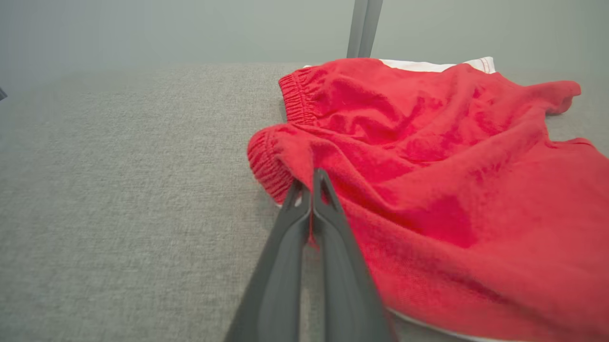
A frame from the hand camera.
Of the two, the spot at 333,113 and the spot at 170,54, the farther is the spot at 170,54.
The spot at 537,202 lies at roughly 6in from the camera.
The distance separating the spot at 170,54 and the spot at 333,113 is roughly 23in.
